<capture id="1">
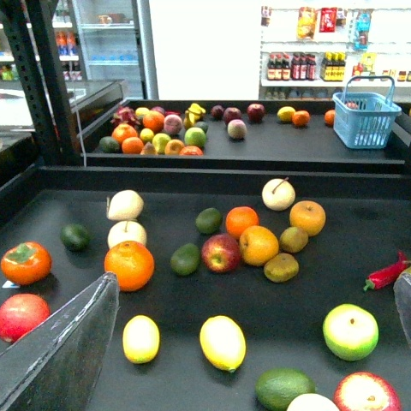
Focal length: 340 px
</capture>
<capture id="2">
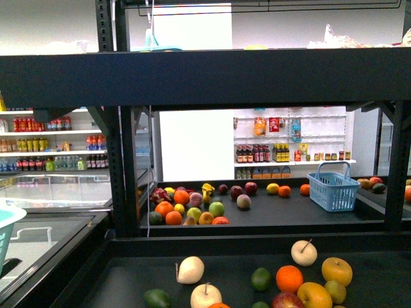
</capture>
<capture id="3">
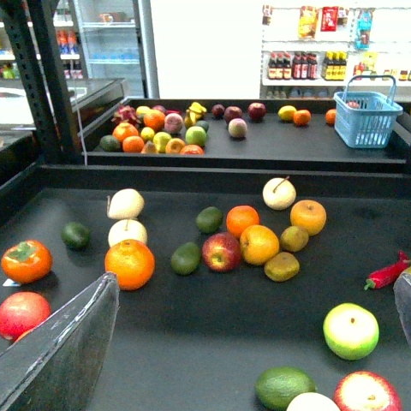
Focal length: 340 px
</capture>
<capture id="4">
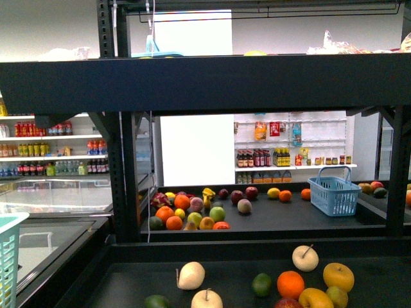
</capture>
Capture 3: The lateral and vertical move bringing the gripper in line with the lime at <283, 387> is 7.0 centimetres to the right and 37.3 centimetres down.
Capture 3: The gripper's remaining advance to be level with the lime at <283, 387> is 20.3 centimetres.
